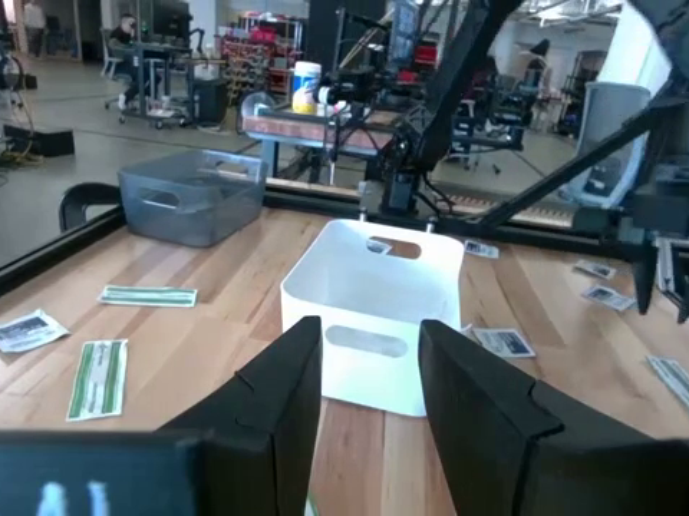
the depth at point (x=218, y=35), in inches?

166.7 inches.

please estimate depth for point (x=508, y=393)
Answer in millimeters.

70 millimeters.

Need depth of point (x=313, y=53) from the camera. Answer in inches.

105.7 inches.

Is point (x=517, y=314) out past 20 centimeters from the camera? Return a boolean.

True

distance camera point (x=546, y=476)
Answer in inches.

2.2 inches.

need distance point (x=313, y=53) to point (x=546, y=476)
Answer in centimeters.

289.9 centimeters.

